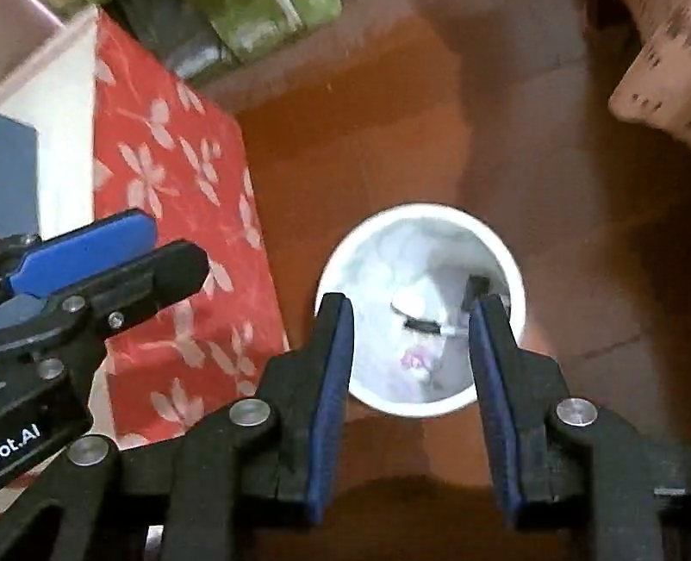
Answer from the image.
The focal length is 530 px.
[request] the depth at pixel (258, 225)? (in inches) Tell me briefly.
[reply] Close to 29.0 in.
[request] Tell me the distance from the viewpoint to pixel (383, 129). (in inches) Tell me briefly.
[reply] 27.7 in, roughly.
[request] how far away is pixel (511, 398) from the camera in this shot
(in inches) Tell me briefly.
[reply] Maybe 3.3 in.
[request] Checking: how far is pixel (544, 19) from pixel (544, 237)? (in inches) Answer in a sentence.
[reply] The distance is about 12.5 in.
[request] Check whether the distance from the camera to pixel (398, 500) is below 20 in.
[reply] no
[request] Could you estimate how far pixel (260, 289) is from the camera? (in inches) Answer in a sentence.
[reply] It's roughly 26.5 in from the lens.
[request] Work out how far pixel (544, 237) is from the camera's viewpoint. (in inches) Answer in a sentence.
[reply] The camera is 23.5 in from pixel (544, 237).
[request] distance from camera to pixel (544, 19)? (in inches) Tell me briefly.
[reply] Approximately 25.1 in.
